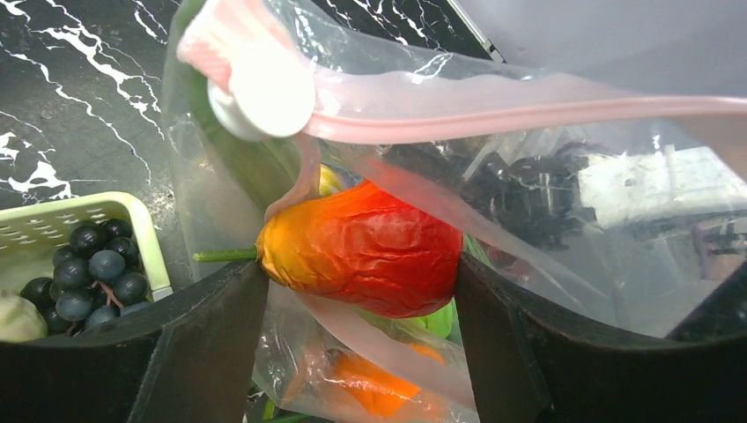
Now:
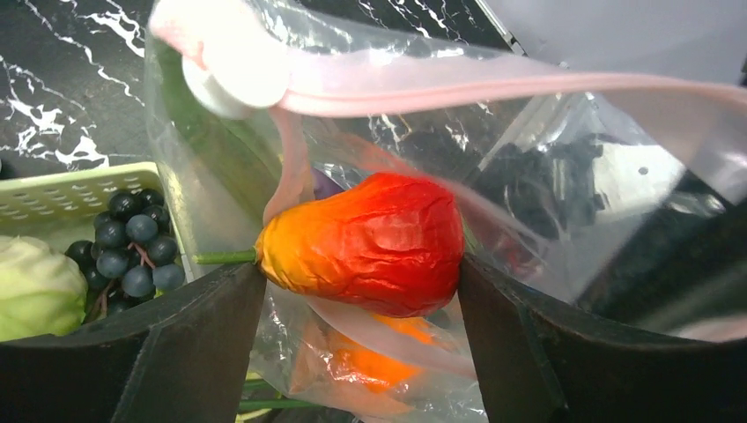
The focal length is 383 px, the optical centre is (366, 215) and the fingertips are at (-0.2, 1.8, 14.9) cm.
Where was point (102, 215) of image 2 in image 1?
[62, 251]
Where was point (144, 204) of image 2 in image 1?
[110, 237]
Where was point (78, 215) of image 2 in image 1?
[36, 249]
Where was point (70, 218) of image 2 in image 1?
[27, 253]
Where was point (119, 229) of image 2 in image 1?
[81, 267]
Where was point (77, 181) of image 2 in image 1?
[33, 215]
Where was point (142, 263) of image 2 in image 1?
[108, 302]
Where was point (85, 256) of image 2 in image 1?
[43, 296]
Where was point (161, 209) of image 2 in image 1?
[129, 241]
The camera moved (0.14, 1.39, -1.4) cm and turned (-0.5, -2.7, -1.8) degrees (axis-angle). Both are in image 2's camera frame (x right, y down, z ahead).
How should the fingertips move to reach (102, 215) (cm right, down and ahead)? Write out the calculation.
In image 1: (62, 251)
Lens distortion: small
With the camera's turn undone = (62, 251) rotated by (0.5, 2.7, 1.8) degrees = (90, 237)
Shift in y = 237 - 215 = 22 px
Pixels from centre = 237 - 215 = 22 px
Depth = (focal length * move down - pixels from centre * move ahead) / shift = (383 * 1.39 - 22 * (-1.4)) / 22 = (532.37 - (-30.8)) / 22 = 563.17 / 22 = 25.6 cm
Right of the camera ~ -17.9 cm
Down from the camera ~ 0.0 cm
Offset = (right, down, depth) - fingertips = (-17.9, 0.0, 25.6) - (-0.2, 1.8, 14.9) = (-17.7, -1.8, 10.7) cm
If I closed now, would that point be between the fingertips? no
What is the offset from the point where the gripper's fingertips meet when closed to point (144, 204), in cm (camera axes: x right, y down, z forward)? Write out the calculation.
In image 1: (110, 237)
Lens distortion: small
With the camera's turn undone = (110, 237) rotated by (0.5, 2.7, 1.8) degrees = (135, 226)
Shift in y = 226 - 204 = 22 px
Pixels from centre = 226 - 215 = 11 px
Depth = (focal length * move down - pixels from centre * move ahead) / shift = (383 * 1.39 - 11 * (-1.4)) / 22 = (532.37 - (-15.4)) / 22 = 547.77 / 22 = 24.9 cm
Right of the camera ~ -14.6 cm
Down from the camera ~ -0.7 cm
Offset = (right, down, depth) - fingertips = (-14.6, -0.7, 24.9) - (-0.2, 1.8, 14.9) = (-14.4, -2.5, 10.0) cm
If I closed now, would that point be between the fingertips? no
